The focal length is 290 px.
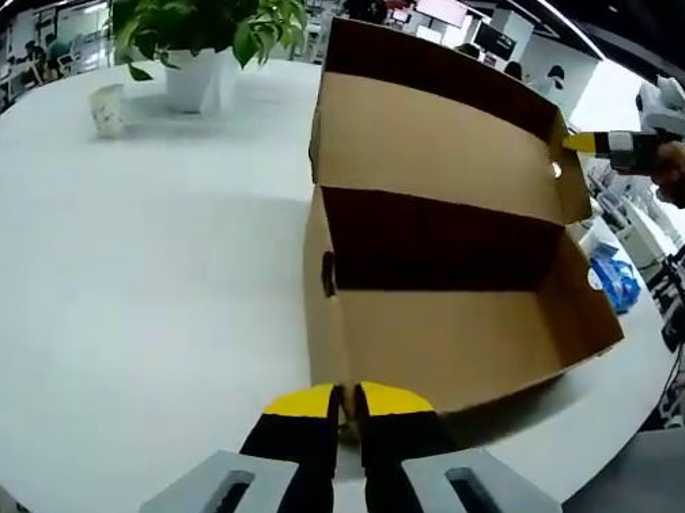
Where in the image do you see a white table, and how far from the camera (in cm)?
(109, 274), 20.0 cm

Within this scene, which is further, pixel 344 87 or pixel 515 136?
pixel 515 136

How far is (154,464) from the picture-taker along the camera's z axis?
0.121 metres

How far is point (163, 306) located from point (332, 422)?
0.186m

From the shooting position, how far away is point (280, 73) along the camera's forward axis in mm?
689

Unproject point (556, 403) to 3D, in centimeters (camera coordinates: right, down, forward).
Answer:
(22.5, 15.6, 21.0)

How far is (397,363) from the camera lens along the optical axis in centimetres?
20.7

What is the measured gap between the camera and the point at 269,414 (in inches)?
3.27

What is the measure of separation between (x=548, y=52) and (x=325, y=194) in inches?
277.17

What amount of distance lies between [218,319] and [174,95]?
442 mm

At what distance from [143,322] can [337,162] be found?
0.201m

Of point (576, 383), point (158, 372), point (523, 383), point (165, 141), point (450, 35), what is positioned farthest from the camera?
point (450, 35)

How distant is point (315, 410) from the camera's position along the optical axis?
0.087 meters

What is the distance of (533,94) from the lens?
0.242 meters

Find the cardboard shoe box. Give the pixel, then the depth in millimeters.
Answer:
(455, 330), 233 millimeters

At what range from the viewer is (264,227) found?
283 millimetres

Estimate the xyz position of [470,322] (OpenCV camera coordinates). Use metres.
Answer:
(0.118, 0.061, 0.242)

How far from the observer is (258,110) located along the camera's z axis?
1.561 feet

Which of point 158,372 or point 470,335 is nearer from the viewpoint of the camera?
point 158,372

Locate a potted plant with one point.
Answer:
[204, 16]
